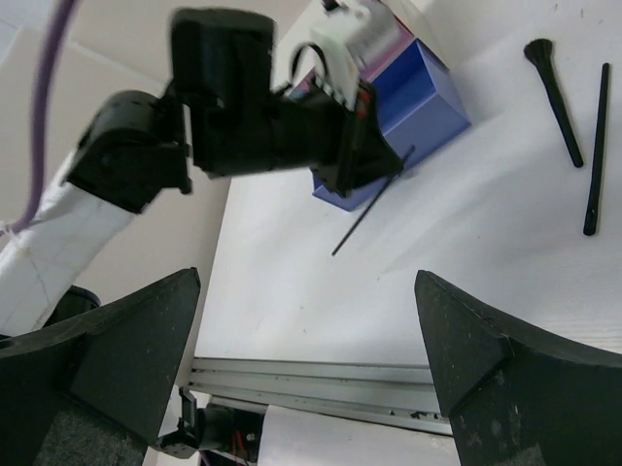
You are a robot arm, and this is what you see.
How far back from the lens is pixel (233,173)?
29.6 cm.
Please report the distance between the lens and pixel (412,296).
46.1 cm.
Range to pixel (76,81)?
91.3 cm.
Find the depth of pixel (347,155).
32.5 cm.
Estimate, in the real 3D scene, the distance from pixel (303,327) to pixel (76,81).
82.6 cm.
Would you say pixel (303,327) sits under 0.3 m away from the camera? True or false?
False.
